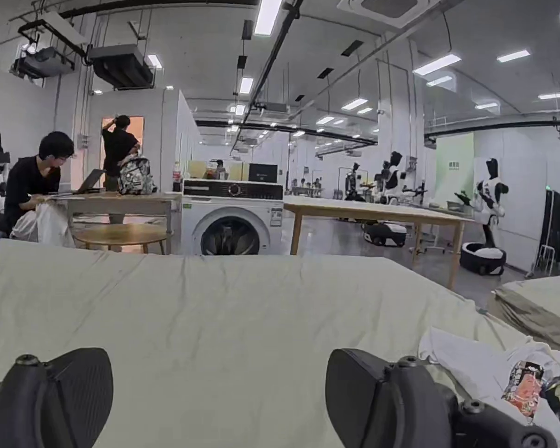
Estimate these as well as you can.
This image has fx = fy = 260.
Given the point at x=162, y=269 and the point at x=236, y=401, return the one farther from the camera.
a) the point at x=162, y=269
b) the point at x=236, y=401
Answer:
a
Depth reading at the point at x=16, y=226?
a) 505.3 centimeters
b) 53.6 centimeters
c) 113.3 centimeters
d) 239.2 centimeters
Answer:
c
Which is closer to where the photo was taken from, the point at x=155, y=246 or the point at x=12, y=249?
a) the point at x=155, y=246
b) the point at x=12, y=249
Answer:
b
I'd like the distance from the camera to the point at x=168, y=245.
a) 43.5 centimeters
b) 165.8 centimeters
c) 22.3 centimeters
d) 85.0 centimeters
Answer:
b
Find the distance between the point at x=276, y=236 and the camera.
a) 265.1 centimeters
b) 157.1 centimeters
c) 755.4 centimeters
d) 447.5 centimeters
Answer:
b
Please estimate how far the point at x=155, y=246 lies from the point at x=162, y=269.
a) 178.8 centimeters
b) 51.6 centimeters
c) 96.1 centimeters
d) 332.8 centimeters
Answer:
c
Distance between the point at x=236, y=401 and the point at x=12, y=249 please
a) 16.5 centimeters
b) 101.7 centimeters
c) 30.3 centimeters
d) 55.5 centimeters
Answer:
b
